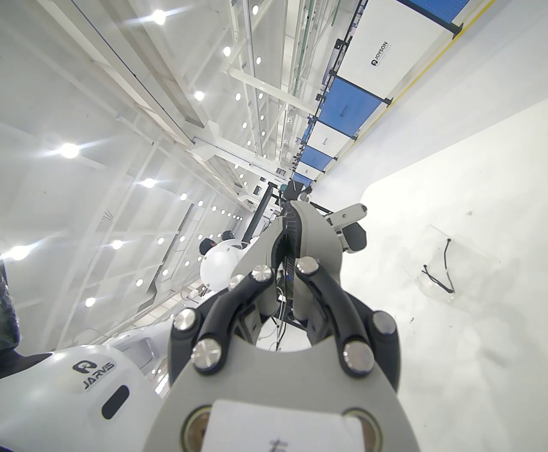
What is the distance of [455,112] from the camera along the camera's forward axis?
1691 millimetres

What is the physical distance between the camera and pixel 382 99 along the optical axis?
315.7 cm

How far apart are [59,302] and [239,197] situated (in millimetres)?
4303

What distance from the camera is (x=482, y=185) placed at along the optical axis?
1.096ft

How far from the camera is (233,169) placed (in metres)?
5.612

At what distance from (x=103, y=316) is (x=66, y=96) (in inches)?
169.61

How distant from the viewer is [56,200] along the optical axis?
2.508m

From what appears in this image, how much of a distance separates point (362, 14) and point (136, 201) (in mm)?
4608

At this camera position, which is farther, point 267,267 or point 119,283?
point 119,283

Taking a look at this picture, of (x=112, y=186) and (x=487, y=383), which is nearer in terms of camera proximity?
(x=487, y=383)

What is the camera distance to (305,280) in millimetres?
83

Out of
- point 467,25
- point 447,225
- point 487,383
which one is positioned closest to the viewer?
point 487,383

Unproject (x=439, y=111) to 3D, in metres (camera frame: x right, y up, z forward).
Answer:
(1.598, 1.033, 1.946)

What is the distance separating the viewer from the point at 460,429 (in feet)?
0.672

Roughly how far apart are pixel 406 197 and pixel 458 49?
2.768m

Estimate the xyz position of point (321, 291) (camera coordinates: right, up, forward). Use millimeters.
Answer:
(16, -27, 75)

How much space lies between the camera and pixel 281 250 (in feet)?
0.376
